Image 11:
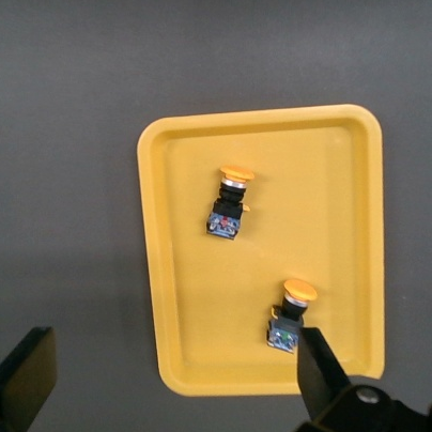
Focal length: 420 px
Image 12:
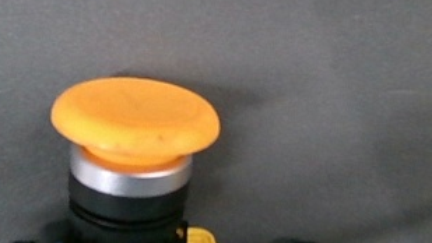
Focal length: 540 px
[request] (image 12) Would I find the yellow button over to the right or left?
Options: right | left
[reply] left
